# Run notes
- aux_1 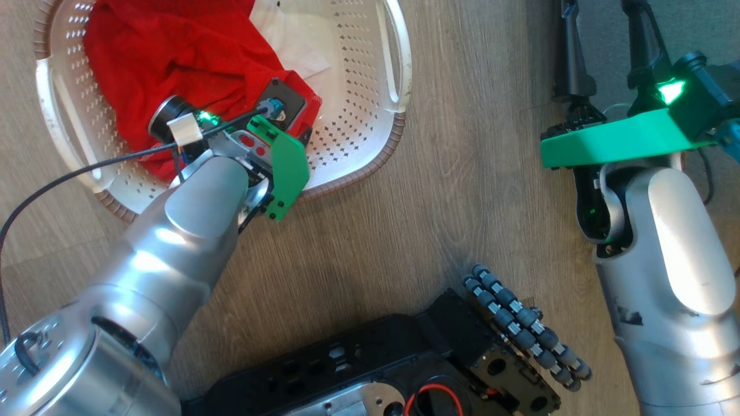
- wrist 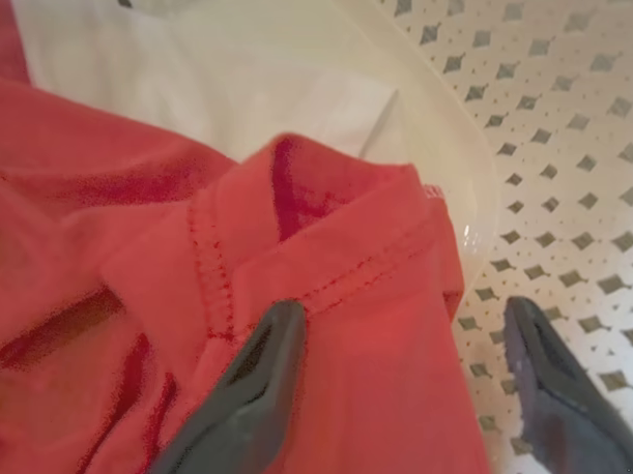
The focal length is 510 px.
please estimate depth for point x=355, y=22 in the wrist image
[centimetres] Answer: 16.7
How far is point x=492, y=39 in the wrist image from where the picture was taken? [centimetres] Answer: 13.8
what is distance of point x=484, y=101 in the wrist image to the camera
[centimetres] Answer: 15.3
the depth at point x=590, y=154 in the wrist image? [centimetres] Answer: 12.8
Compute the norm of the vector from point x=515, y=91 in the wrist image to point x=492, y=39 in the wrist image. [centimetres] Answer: 1.6
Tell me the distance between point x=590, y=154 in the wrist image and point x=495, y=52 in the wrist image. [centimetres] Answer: 4.0
